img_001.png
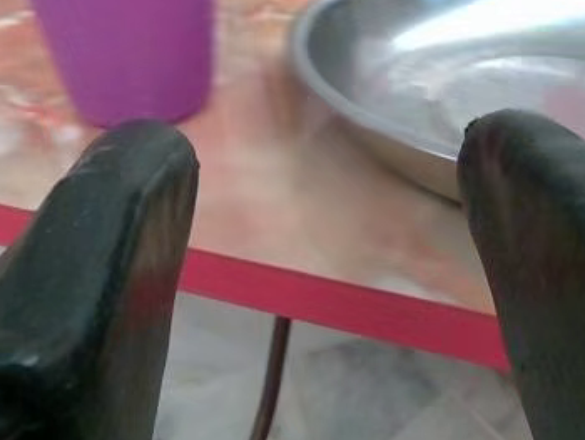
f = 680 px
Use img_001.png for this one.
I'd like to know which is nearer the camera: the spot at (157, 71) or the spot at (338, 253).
the spot at (338, 253)
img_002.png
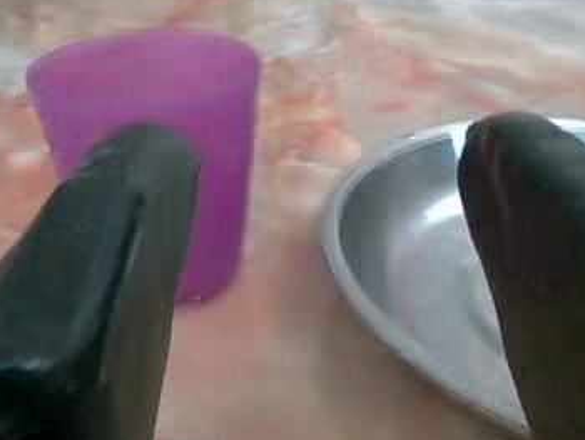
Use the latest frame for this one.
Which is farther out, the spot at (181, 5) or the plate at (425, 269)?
the spot at (181, 5)
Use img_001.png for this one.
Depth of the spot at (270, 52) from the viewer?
28.2 cm
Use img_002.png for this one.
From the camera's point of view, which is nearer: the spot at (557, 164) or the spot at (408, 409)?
the spot at (557, 164)
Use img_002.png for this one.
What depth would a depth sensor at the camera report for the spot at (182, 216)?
9.3 cm
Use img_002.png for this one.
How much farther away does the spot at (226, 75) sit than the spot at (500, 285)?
13.4 cm
